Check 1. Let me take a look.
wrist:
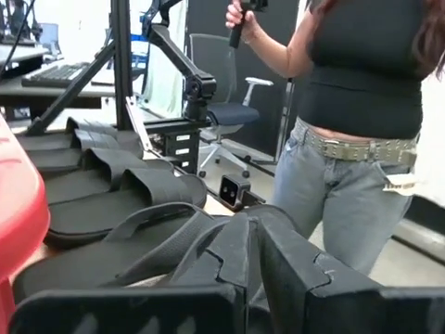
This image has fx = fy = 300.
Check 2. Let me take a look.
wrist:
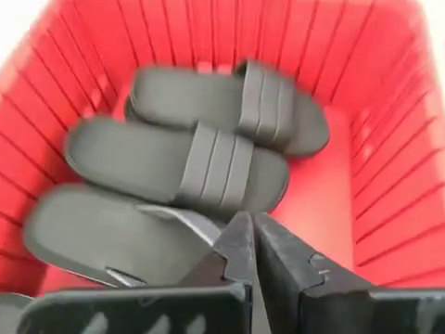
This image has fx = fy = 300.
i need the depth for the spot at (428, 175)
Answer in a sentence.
The camera is separated from the spot at (428, 175) by 0.254 m.

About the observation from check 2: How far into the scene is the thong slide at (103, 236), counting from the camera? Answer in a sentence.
The estimated depth of the thong slide at (103, 236) from the camera is 0.296 m.

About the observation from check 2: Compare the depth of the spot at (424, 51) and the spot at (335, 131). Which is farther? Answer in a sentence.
Checking the spot at (424, 51) against the spot at (335, 131), the farther from the camera turns out to be the spot at (335, 131).

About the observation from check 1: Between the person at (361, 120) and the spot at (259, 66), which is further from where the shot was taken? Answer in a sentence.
When the spot at (259, 66) and the person at (361, 120) are compared by camera distance, the farther is the spot at (259, 66).

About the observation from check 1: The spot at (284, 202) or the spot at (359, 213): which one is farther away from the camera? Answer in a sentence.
Comparing how far the spot at (284, 202) and the spot at (359, 213) are from the camera, the farther is the spot at (284, 202).

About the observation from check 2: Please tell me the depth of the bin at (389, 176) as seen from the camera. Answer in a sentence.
From the lens, the bin at (389, 176) is about 0.325 m away.

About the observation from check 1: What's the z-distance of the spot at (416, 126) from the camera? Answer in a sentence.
From the lens, the spot at (416, 126) is about 0.709 m away.

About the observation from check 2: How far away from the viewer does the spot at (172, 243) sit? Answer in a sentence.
The spot at (172, 243) has a depth from the camera of 0.304 m.

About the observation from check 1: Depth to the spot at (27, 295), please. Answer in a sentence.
The range from the camera to the spot at (27, 295) is 0.284 m.

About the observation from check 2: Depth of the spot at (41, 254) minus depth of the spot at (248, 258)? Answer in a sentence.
Relative to the spot at (248, 258), the spot at (41, 254) is further back by 0.212 m.

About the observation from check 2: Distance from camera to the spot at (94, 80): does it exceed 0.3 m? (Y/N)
Y

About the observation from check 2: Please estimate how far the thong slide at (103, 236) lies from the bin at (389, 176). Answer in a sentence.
A string stretched from the thong slide at (103, 236) to the bin at (389, 176) would measure 0.308 m.

